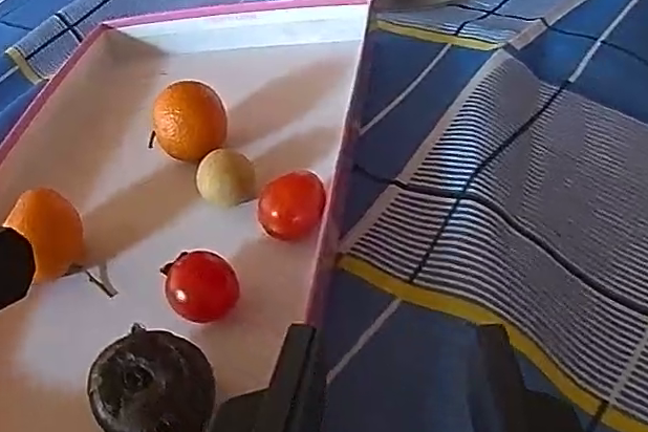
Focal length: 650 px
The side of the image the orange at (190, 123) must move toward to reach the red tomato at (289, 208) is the right.
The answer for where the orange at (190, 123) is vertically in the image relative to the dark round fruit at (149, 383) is up.
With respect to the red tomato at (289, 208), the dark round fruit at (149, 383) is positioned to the left in the frame.
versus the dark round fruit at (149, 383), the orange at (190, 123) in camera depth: farther
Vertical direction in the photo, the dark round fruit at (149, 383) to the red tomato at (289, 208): up.
